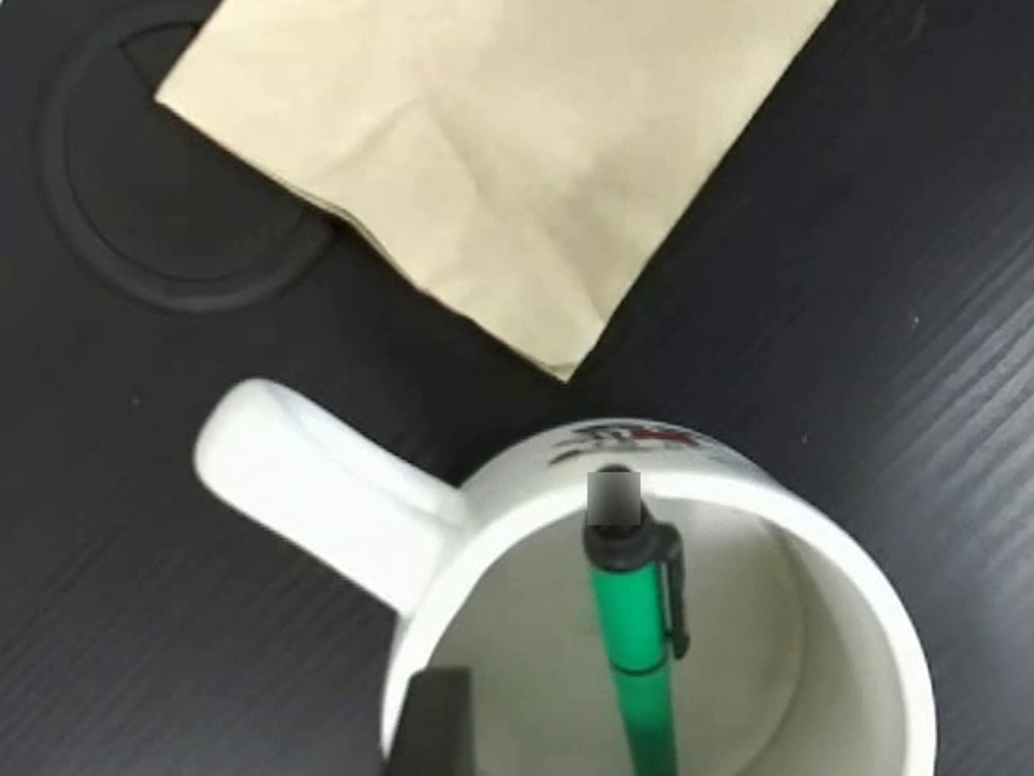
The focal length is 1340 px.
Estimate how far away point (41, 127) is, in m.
0.29
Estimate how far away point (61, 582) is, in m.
0.30
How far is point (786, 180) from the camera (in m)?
0.30
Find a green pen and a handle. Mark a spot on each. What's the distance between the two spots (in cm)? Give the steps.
Green pen: pixel (628, 542), depth ~ 19.9 cm
Handle: pixel (286, 460), depth ~ 21.6 cm
Gap in the image plane ~ 5.6 cm
Depth gap = 21.6 - 19.9 = 1.7 cm
Distance = sqrt(gap in the image plane**2 + depth gap**2) = sqrt(5.6**2 + 1.7**2) = 5.9 cm
